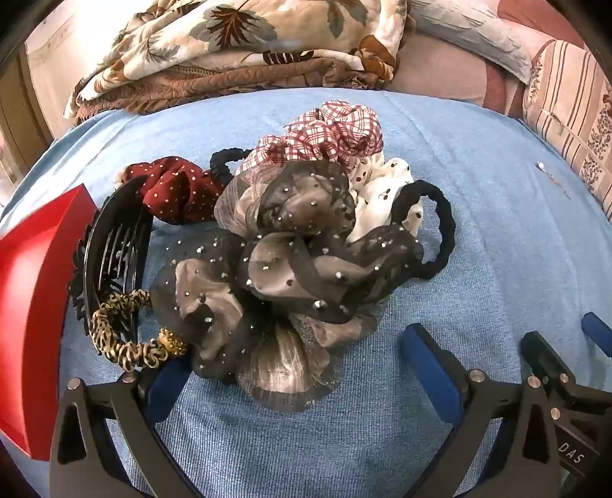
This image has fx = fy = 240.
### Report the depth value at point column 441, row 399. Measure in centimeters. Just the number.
6.3

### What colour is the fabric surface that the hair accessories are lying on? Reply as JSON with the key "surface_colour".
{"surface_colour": "blue"}

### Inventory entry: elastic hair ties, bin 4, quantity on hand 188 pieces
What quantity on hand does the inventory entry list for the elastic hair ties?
188 pieces

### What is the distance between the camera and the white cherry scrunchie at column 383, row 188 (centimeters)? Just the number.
12.0

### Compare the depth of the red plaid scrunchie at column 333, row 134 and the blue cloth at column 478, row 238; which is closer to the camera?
red plaid scrunchie

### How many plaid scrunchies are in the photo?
Just one

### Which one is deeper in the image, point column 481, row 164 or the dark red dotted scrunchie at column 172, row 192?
point column 481, row 164

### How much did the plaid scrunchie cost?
I can't tell its price from the photo.

